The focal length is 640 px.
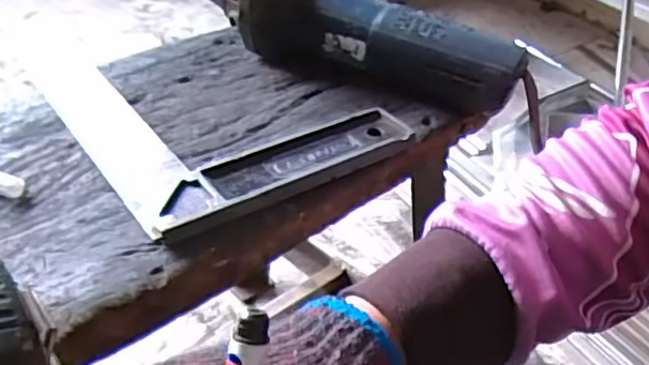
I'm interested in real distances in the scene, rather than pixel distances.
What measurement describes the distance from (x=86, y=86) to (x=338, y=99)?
1.03m

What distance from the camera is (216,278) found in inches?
14.98

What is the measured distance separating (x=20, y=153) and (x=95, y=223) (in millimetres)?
100

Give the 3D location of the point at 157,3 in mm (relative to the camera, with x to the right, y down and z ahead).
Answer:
(-393, -430, 1608)

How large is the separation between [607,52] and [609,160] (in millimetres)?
1214

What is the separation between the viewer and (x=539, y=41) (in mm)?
1431

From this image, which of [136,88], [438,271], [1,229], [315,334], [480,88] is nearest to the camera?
[315,334]

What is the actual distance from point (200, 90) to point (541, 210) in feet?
1.02

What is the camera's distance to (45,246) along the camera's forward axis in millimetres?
382

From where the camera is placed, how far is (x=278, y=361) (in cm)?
22.5

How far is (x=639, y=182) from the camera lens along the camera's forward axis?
0.984ft

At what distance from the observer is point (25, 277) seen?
0.36m

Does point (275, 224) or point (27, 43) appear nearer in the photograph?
point (275, 224)

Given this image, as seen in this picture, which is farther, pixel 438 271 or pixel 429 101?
pixel 429 101

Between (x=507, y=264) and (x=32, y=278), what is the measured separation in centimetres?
24.8

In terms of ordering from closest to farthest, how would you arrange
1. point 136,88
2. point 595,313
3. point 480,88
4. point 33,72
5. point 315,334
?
point 315,334 < point 595,313 < point 480,88 < point 136,88 < point 33,72

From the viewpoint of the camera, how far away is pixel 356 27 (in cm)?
49.1

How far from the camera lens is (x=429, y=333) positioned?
26.6cm

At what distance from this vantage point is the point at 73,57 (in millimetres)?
1413

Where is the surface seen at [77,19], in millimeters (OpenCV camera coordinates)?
(-551, -369, 1542)

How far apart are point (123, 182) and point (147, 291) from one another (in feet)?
3.60

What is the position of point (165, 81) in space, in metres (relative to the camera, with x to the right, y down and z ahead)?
(-0.124, -0.080, 0.529)

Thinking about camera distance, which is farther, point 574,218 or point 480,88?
point 480,88
